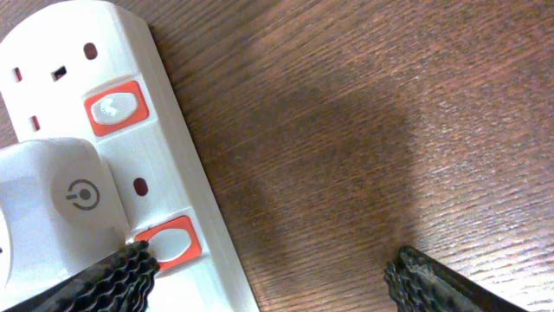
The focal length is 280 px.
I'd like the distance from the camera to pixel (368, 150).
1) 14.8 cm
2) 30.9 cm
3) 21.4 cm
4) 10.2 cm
4
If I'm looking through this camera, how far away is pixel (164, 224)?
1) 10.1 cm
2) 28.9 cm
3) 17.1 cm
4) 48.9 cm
1
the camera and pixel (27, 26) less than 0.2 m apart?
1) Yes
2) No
1
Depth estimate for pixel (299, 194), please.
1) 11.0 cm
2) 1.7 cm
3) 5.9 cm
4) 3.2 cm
1
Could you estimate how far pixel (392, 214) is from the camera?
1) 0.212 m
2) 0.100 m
2
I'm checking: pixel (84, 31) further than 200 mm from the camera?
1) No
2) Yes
1
